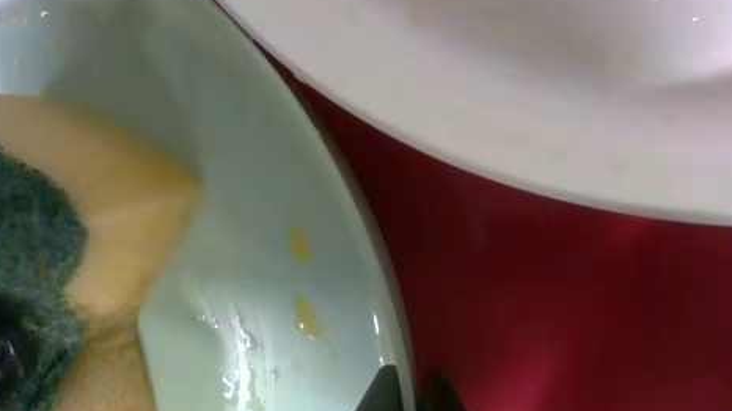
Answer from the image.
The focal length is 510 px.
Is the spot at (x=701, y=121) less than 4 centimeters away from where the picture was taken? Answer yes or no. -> No
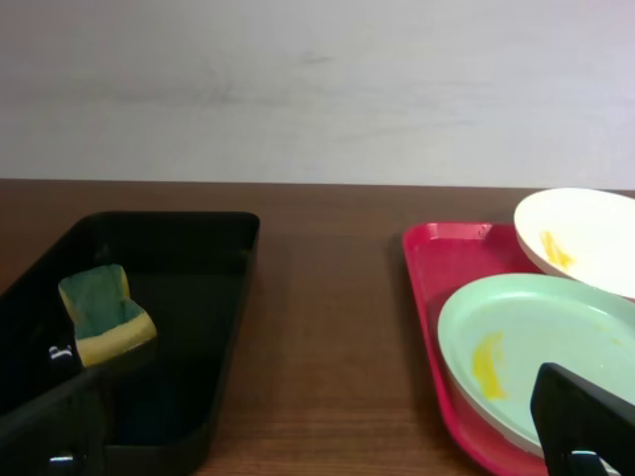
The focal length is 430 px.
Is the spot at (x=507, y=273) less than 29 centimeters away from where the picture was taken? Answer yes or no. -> No
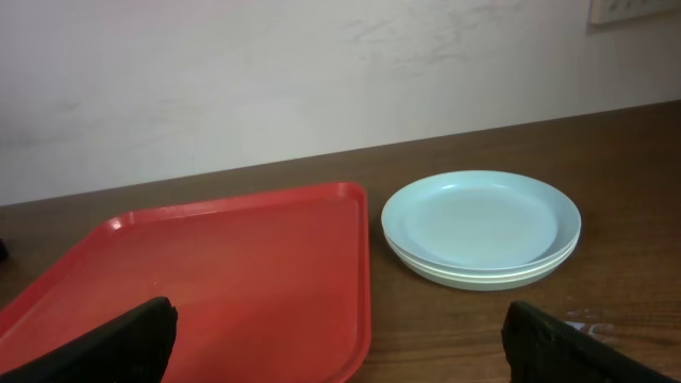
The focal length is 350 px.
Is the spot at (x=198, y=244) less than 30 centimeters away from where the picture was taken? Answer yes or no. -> No
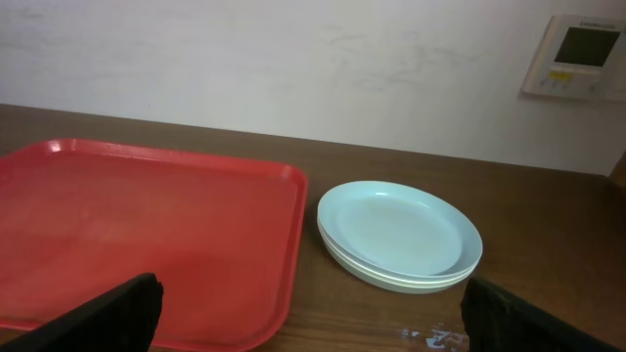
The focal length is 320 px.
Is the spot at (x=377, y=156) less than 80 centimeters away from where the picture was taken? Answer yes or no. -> Yes
